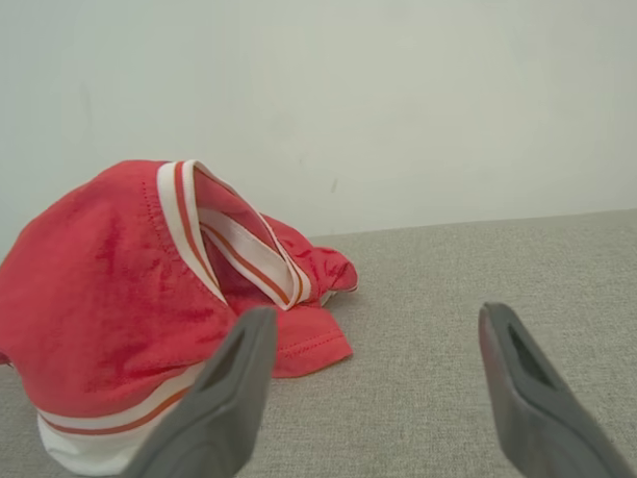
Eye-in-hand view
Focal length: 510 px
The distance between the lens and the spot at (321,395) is 25.8cm.
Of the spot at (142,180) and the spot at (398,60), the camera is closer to the spot at (142,180).
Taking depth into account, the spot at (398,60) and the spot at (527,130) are 16.3cm apart.
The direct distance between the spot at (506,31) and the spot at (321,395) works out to 45.4cm.
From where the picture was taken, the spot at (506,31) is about 54.1cm away.
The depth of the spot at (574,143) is 56.1cm.
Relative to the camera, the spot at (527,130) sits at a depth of 56.9cm.
